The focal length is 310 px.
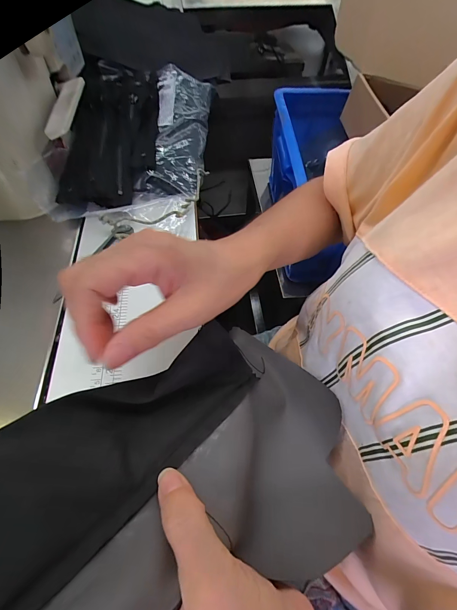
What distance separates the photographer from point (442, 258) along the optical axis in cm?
16.1

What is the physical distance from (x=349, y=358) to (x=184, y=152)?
31.1cm

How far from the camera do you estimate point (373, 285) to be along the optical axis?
0.600ft

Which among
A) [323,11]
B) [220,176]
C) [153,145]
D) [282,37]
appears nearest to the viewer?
[153,145]

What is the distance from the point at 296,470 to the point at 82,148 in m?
0.404

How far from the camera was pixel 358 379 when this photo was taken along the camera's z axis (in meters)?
0.192

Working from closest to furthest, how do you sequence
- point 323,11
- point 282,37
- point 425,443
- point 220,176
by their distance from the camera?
point 425,443, point 323,11, point 220,176, point 282,37

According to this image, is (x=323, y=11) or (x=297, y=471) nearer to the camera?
(x=297, y=471)

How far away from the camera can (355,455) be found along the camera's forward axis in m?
0.206

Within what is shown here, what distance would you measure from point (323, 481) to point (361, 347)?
0.093 meters

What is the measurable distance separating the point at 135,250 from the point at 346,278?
0.135m

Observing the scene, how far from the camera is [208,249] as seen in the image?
0.185m

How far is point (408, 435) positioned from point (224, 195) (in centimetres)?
110.6

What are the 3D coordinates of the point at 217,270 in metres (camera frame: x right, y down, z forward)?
(-0.006, -0.020, 0.176)

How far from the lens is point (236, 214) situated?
1042mm

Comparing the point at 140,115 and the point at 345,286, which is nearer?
the point at 345,286

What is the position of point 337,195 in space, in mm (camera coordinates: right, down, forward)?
(104, -104, 293)

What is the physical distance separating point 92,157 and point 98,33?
21.5 centimetres

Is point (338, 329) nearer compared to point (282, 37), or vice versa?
point (338, 329)

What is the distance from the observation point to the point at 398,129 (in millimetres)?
241

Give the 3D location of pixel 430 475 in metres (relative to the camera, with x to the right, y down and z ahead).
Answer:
(0.095, 0.080, 0.144)

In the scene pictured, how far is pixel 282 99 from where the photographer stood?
608mm

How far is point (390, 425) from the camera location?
0.542ft
